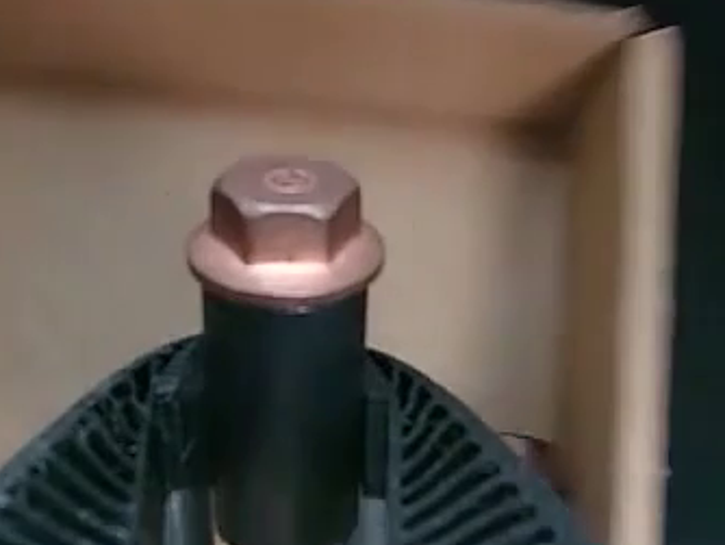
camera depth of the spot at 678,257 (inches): 7.9
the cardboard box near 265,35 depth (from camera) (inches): 7.0
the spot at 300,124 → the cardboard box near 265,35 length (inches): 1.0
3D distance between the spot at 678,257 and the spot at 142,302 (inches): 4.2
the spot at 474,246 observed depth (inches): 7.5
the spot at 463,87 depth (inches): 7.3
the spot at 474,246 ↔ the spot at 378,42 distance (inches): 1.7
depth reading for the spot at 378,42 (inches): 6.9
